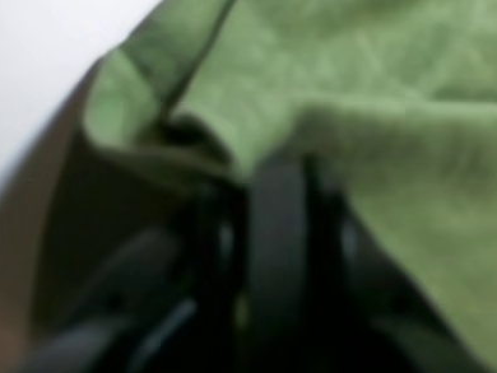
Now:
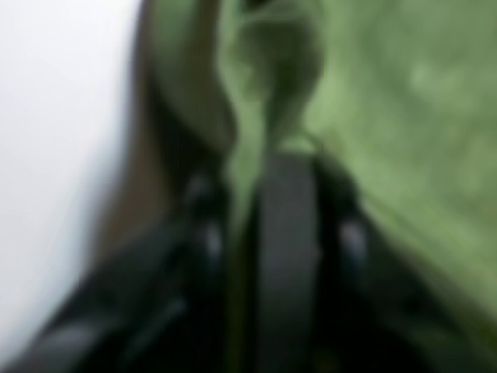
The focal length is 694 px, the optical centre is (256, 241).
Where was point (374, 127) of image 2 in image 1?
[480, 69]
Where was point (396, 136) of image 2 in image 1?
[491, 80]
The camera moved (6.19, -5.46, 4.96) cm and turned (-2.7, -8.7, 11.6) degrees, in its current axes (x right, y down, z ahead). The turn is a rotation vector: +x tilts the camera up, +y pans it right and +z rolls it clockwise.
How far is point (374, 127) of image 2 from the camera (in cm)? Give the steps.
In image 1: (480, 69)
Lens distortion: small
With the camera's turn undone = (480, 69) rotated by (2.7, 8.7, -11.6) degrees = (560, -34)
Disparity in x = 560 - 374 = 186 px
Pixels from centre = 560 - 256 = 304 px
Depth = (focal length × move right - pixels from centre × move ahead) / disparity = (694 × 6.19 - 304 × 4.96) / 186 = (4295.86 - 1507.84) / 186 = 2788.02 / 186 = 15.0 cm
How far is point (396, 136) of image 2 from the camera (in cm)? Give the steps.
In image 1: (491, 80)
Lens distortion: small
With the camera's turn undone = (491, 80) rotated by (2.7, 8.7, -11.6) degrees = (575, -25)
Disparity in x = 575 - 396 = 179 px
Pixels from centre = 575 - 256 = 319 px
Depth = (focal length × move right - pixels from centre × move ahead) / disparity = (694 × 6.19 - 319 × 4.96) / 179 = (4295.86 - 1582.24) / 179 = 2713.62 / 179 = 15.2 cm
